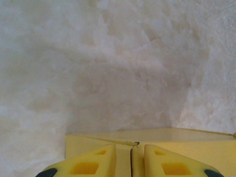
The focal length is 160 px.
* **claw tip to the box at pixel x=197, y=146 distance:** 2.6 in
